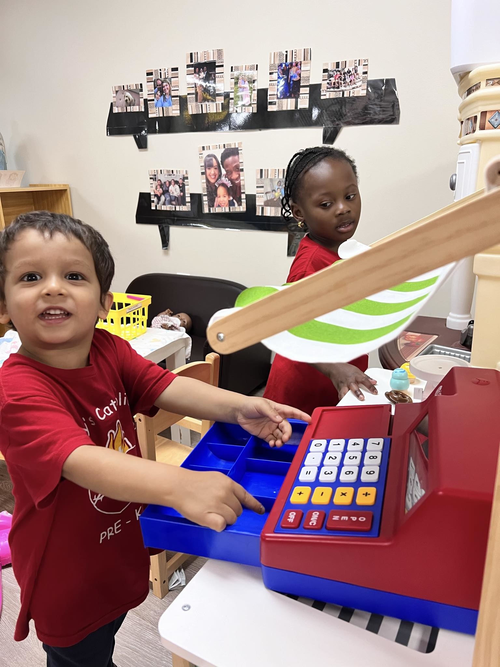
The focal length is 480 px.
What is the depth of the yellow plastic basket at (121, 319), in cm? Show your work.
Opposite edges: (97, 324), (147, 324)
Real span ~ 21.0 cm
Span in the image = 147 - 97 = 50 px
Depth = focal length * real span / span in the image = 480 * 21.0 / 50 = 201.6 cm
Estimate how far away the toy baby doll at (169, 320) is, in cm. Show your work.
Opposite edges: (152, 319), (192, 326)
Real span ~ 21.0 cm
Span in the image = sqrt((192 - 152)**2 + (326 - 319)**2) = 41 px
Depth = focal length * real span / span in the image = 480 * 21.0 / 41 = 245.9 cm
